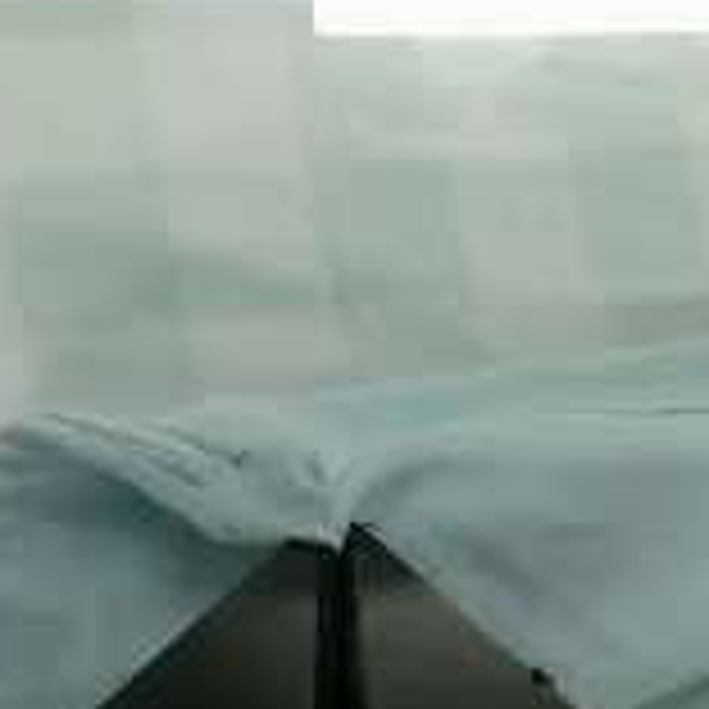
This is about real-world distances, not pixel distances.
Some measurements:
> Next, the distance between point (202, 252) and point (224, 179).
2.1 cm.
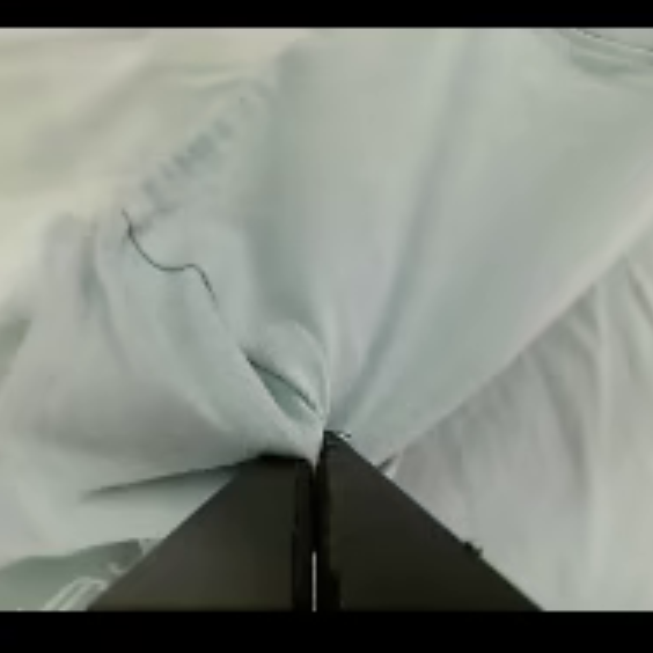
> Next, the distance between point (592, 588) and point (460, 474).
[A] 11.0 cm [B] 4.4 cm [C] 2.7 cm [D] 6.9 cm
[A] 11.0 cm
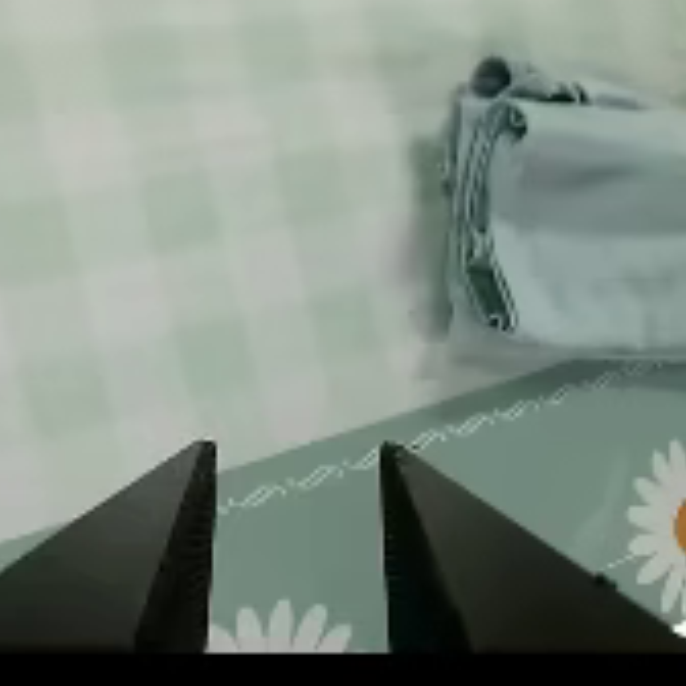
> Next, the distance between point (177, 132) and point (30, 108).
[A] 15.9 cm [B] 7.3 cm
[B] 7.3 cm
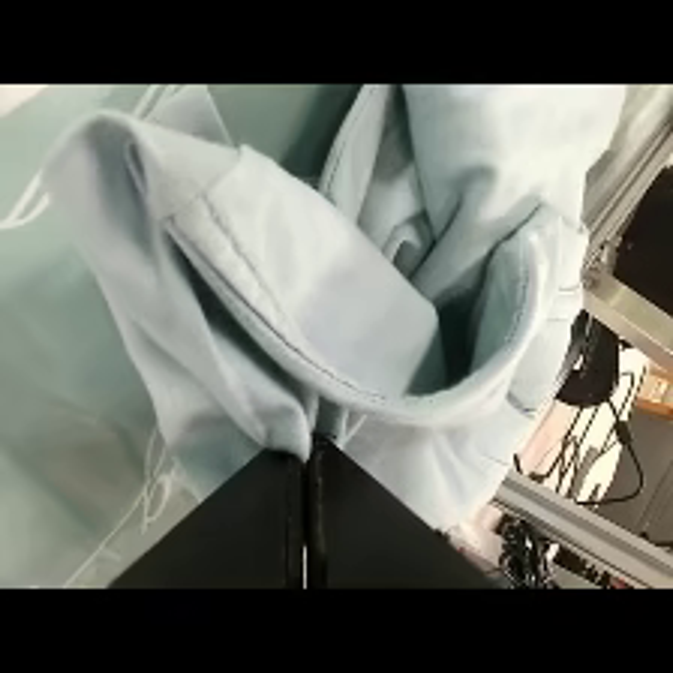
> Next, the distance between point (73, 551) and point (25, 449).
[A] 5.0 cm [B] 2.4 cm
[A] 5.0 cm
